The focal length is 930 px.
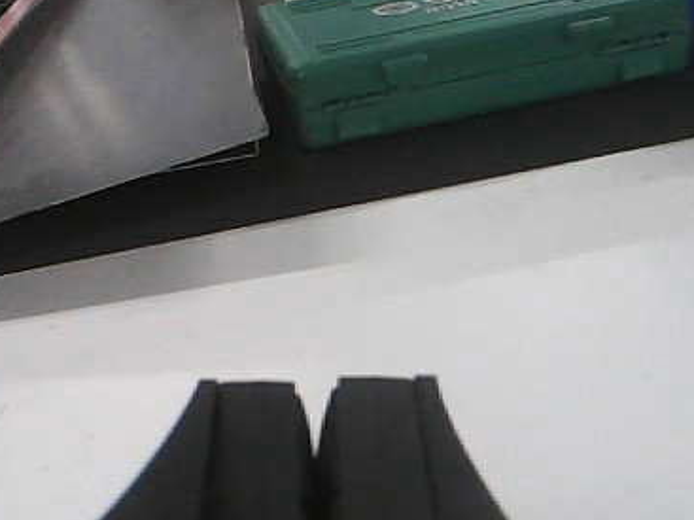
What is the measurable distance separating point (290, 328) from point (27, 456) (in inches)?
6.71

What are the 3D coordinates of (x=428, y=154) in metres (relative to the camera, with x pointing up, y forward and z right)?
(0.086, 0.759, 0.067)

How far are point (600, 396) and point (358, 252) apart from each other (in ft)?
0.763

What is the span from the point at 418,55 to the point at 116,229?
277 mm

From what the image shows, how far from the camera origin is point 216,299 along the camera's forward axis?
24.92 inches

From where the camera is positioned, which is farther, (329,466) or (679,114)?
(679,114)

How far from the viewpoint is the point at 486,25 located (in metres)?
0.747

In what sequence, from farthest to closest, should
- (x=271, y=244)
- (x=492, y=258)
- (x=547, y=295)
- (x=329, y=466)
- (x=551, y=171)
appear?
1. (x=551, y=171)
2. (x=271, y=244)
3. (x=492, y=258)
4. (x=547, y=295)
5. (x=329, y=466)

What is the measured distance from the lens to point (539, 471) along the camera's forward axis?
0.440 m

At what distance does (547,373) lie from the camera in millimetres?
506

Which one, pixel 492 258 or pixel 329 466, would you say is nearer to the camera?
pixel 329 466

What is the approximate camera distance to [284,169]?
29.69 inches

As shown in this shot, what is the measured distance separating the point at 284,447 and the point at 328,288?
52.1cm

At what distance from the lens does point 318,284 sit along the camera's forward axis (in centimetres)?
63.2

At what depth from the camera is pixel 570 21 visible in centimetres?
75.1

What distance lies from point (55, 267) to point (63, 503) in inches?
11.43

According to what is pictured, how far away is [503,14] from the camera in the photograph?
0.768 metres

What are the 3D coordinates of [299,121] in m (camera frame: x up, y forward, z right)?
(0.112, 0.749, -0.038)

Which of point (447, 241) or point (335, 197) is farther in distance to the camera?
point (335, 197)

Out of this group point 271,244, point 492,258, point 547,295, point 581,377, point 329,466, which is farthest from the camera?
point 271,244

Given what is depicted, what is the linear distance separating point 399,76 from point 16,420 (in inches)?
15.28

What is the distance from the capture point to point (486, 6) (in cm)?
79.5

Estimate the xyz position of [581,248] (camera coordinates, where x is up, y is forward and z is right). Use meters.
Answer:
(0.008, 0.624, 0.155)
